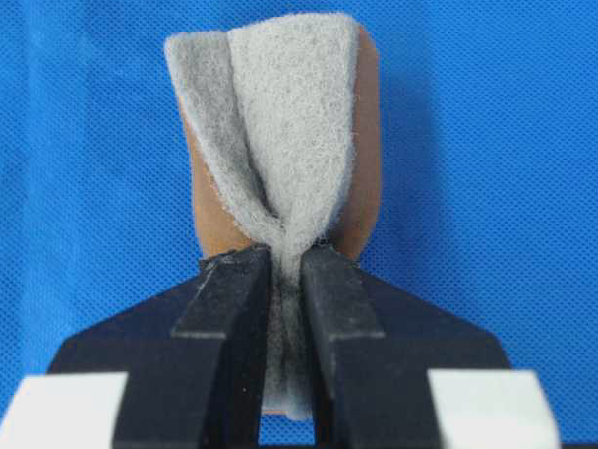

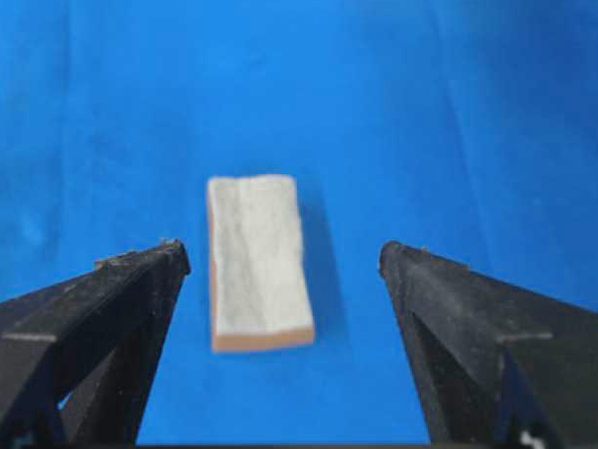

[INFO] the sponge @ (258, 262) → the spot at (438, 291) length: 27.6 centimetres.
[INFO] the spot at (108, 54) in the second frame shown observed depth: 49.1 centimetres.
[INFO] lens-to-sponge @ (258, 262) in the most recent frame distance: 38.4 centimetres.
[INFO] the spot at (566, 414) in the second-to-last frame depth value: 16.7 centimetres.
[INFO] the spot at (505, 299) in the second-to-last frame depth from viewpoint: 17.4 centimetres.
